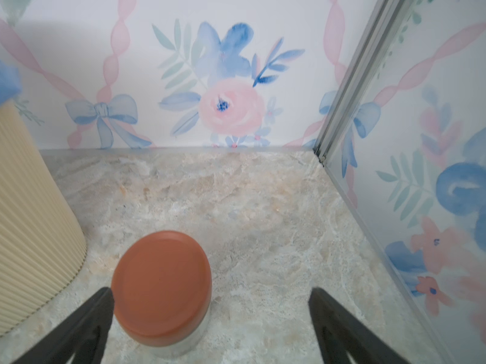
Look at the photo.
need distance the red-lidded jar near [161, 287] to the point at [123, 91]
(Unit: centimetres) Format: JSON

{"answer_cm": 37.5}

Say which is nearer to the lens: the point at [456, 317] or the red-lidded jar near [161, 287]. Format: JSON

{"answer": "red-lidded jar near [161, 287]"}

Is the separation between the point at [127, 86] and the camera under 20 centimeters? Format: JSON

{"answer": false}

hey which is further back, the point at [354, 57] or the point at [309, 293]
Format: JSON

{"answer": "point at [354, 57]"}

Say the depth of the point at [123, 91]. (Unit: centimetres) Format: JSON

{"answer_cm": 37.8}

